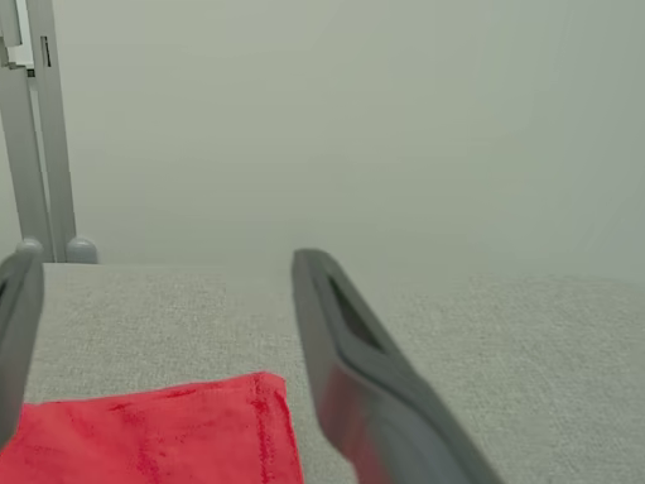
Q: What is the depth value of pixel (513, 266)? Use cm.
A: 87.9 cm
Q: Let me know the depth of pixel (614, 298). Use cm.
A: 50.7 cm
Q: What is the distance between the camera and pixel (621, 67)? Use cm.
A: 78.2 cm
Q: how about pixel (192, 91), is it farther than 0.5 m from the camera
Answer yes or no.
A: Yes
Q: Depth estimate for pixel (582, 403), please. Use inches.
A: 15.0 in
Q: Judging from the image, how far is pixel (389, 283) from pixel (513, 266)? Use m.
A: 0.432 m
